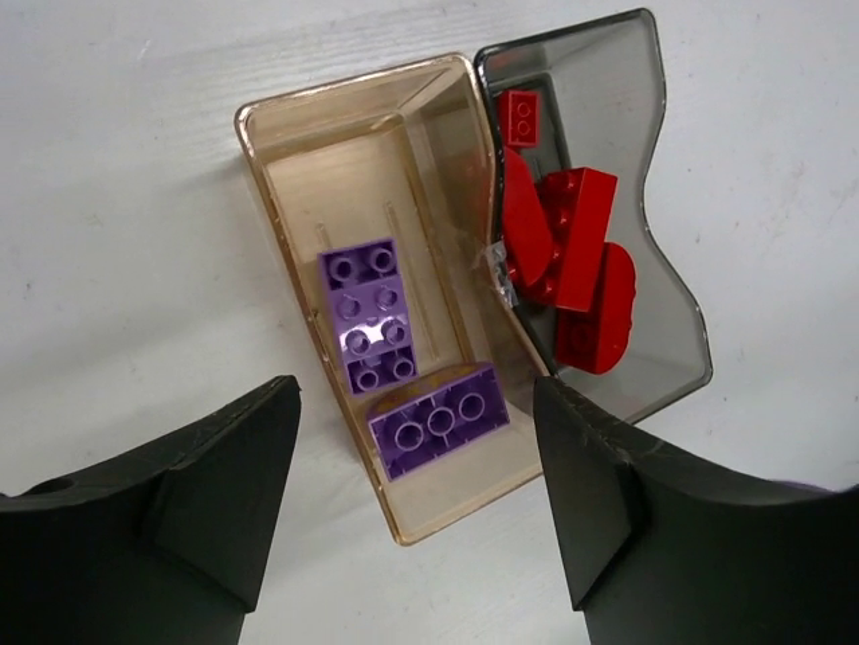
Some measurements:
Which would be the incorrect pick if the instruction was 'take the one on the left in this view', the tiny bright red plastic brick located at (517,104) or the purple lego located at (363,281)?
the tiny bright red plastic brick

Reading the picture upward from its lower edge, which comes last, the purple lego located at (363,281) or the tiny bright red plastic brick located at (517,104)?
the tiny bright red plastic brick

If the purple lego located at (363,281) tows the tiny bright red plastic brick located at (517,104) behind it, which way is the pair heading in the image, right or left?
left

